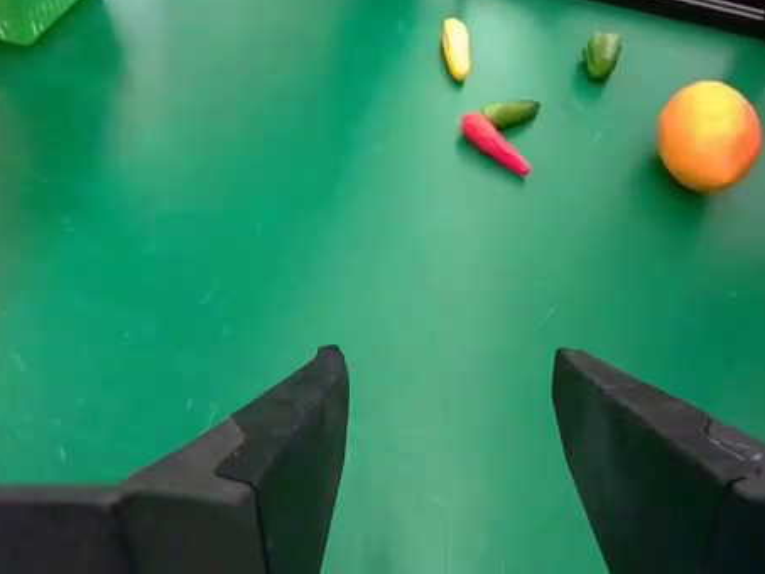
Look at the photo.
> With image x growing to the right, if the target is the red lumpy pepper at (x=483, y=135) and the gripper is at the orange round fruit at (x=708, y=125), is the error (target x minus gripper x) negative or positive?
negative
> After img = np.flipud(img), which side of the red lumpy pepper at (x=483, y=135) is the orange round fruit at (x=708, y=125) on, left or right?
right
